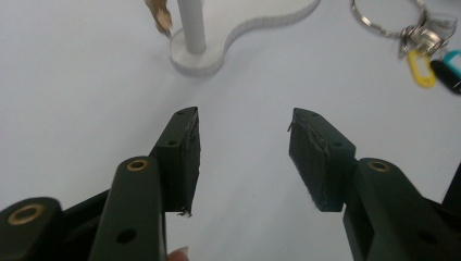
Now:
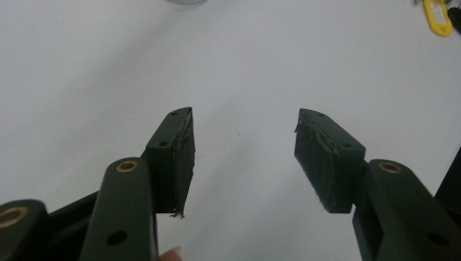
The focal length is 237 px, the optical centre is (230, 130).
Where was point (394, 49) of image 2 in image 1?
[384, 102]
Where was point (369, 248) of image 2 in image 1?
on the gripper
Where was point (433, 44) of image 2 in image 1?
[418, 94]
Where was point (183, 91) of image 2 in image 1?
[204, 158]
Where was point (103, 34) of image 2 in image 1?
[134, 110]
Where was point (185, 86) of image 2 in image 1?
[206, 153]
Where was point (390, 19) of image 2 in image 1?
[379, 73]
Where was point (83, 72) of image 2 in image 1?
[120, 146]
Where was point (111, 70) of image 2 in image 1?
[143, 143]
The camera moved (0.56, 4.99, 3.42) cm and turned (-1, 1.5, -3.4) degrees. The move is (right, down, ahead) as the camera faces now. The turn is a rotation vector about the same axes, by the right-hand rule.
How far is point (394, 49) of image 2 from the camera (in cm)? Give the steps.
In image 1: (384, 102)
Lens distortion: small
Corrected for the turn = (384, 102) rotated by (1, -1.5, 3.4) degrees = (377, 107)
Shift in y = 107 - 49 = 58 px
Pixels from centre = 107 - 130 = -23 px
Depth = (focal length * move down - pixels from centre * move ahead) / shift = (237 * 4.99 - (-23) * 3.42) / 58 = (1182.63 - (-78.66)) / 58 = 1261.29 / 58 = 21.7 cm
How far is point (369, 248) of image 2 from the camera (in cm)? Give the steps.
In image 1: it moves with the camera, so can't triangulate
Estimated depth ≈ 6.5 cm
